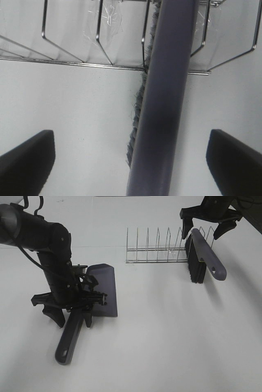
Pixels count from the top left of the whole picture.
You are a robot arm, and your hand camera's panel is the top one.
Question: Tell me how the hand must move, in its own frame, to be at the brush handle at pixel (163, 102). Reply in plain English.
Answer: To get to the brush handle at pixel (163, 102): 2.4 cm to the right, 1.2 cm up and 3.3 cm forward.

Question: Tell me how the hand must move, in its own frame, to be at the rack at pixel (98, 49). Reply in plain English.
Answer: To get to the rack at pixel (98, 49): 3.7 cm to the left, 3.0 cm up and 15.6 cm forward.

